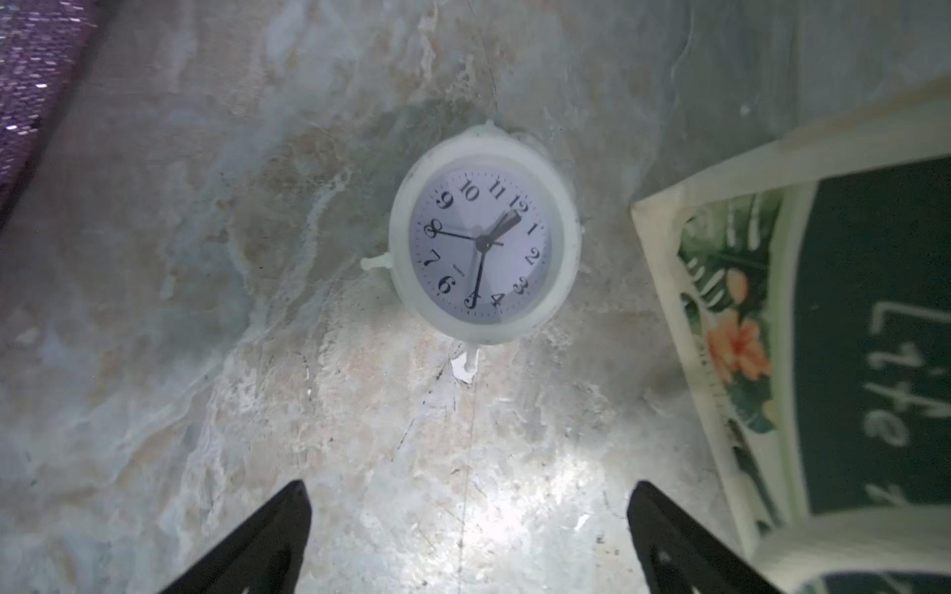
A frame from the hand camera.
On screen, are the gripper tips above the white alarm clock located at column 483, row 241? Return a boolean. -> False
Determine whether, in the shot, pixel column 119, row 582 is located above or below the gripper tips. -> Below
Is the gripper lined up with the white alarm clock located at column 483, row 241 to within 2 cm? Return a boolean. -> False
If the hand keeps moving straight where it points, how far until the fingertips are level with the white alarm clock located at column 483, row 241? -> 8.5 cm
